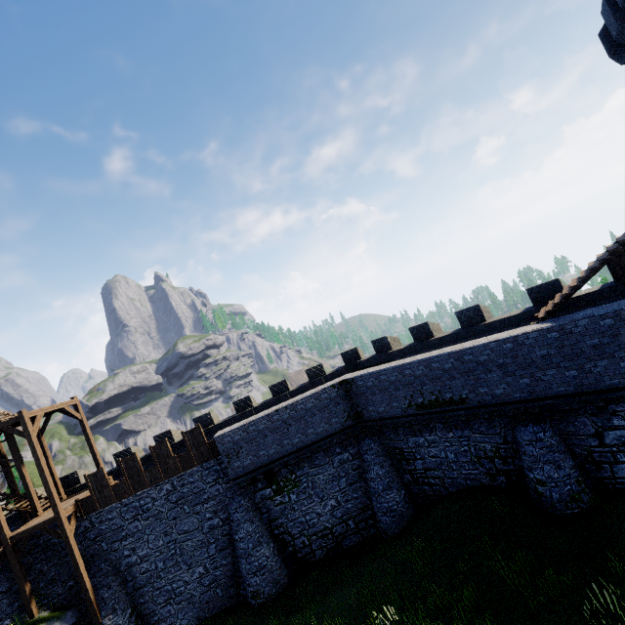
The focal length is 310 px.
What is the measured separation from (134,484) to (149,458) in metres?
3.64

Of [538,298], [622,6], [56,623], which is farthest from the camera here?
[56,623]

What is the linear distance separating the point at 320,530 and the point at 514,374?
1393cm

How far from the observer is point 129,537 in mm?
17953

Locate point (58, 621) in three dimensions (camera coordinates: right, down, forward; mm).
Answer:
(-13216, 16057, 16234)

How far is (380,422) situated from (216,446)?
9649 millimetres

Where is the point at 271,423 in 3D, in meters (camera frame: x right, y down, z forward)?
(-2.34, 6.41, 18.08)

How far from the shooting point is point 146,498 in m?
18.1

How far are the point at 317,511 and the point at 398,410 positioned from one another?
26.1 ft

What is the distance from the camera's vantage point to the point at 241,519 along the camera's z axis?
1745cm

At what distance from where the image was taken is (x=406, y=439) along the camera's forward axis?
1700cm

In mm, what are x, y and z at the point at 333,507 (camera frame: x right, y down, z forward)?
(1228, 11397, 18281)

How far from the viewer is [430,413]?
15.3 meters

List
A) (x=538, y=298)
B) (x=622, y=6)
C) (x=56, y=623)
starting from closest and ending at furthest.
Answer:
(x=622, y=6) → (x=538, y=298) → (x=56, y=623)

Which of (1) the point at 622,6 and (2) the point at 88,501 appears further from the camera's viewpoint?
(2) the point at 88,501

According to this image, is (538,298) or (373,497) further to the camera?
(373,497)

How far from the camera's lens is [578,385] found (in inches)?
442

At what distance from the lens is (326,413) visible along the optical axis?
715 inches

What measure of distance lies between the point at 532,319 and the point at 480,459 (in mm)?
7081

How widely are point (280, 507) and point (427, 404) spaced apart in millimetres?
10574

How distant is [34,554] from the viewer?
17516 millimetres

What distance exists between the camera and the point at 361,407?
1786 centimetres

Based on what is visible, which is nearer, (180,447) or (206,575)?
(206,575)
